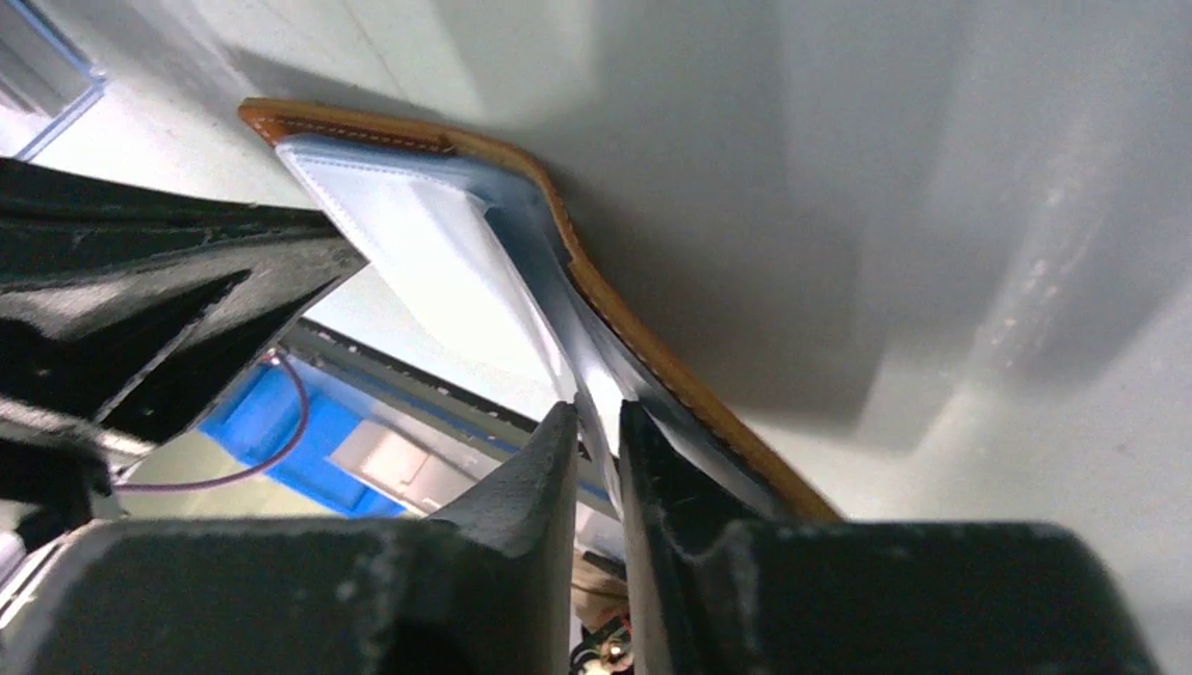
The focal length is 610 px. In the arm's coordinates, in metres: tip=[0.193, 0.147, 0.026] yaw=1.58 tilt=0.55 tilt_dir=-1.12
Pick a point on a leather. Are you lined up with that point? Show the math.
Leather: pixel (279, 118)
Spot straight below the gripper: (634, 350)
Error right in the picture ≈ -0.083 m
Error up in the picture ≈ 0.048 m
Picture right, in the arm's axes = (cos(yaw), sin(yaw)) = (cos(1.58), sin(1.58)) = (-0.009, 1.000)
Picture up, in the arm's axes = (-sin(yaw), cos(yaw)) = (-1.000, -0.009)
Move = error right × picture right + error up × picture up = -0.083 × (-0.009, 1.000) + 0.048 × (-1.000, -0.009) = (-0.047, -0.083) m
New position = tip + move = (0.193, 0.147) + (-0.047, -0.083) = (0.146, 0.064) m
Distance to move = √((-0.047)² + (-0.083)²) = 0.095 m
Lined up (within 0.02 m)? 0.095 ≥ 0.02, so no
